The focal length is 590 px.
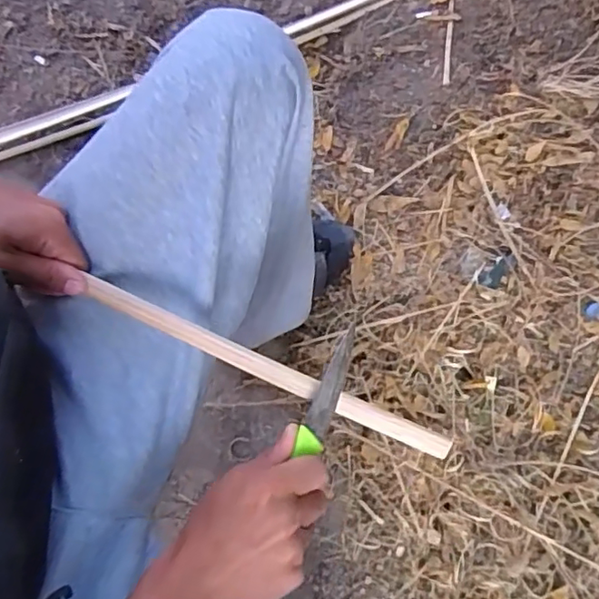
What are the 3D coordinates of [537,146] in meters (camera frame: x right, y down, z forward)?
(0.345, -0.221, 0.849)

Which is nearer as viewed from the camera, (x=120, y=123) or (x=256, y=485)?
(x=256, y=485)

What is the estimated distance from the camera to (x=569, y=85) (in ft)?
2.791

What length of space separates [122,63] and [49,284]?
2.266 feet

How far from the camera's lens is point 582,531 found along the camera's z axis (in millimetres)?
707

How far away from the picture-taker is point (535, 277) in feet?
2.651

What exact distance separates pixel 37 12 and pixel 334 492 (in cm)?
94.6

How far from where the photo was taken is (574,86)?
848 millimetres

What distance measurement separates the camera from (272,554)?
1.257ft

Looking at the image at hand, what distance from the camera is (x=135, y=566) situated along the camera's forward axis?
44.7cm

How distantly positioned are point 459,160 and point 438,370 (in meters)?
0.314

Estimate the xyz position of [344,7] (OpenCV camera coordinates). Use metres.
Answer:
(0.076, -0.493, 0.992)

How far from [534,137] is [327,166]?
1.002ft

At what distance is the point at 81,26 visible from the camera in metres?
1.021

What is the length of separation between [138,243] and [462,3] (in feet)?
2.519

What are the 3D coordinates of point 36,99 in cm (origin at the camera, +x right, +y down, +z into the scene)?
(-43.7, -33.3, 97.6)

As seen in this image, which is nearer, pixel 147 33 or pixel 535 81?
pixel 535 81

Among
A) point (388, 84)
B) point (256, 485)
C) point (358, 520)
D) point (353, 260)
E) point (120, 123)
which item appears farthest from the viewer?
point (388, 84)

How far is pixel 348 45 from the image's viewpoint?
3.197ft

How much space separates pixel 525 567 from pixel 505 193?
0.497m

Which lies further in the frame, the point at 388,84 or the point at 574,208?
the point at 388,84

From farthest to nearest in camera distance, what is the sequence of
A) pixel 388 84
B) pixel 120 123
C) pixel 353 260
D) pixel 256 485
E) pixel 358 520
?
pixel 388 84 > pixel 353 260 > pixel 358 520 > pixel 120 123 > pixel 256 485

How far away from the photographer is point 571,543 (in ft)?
2.309
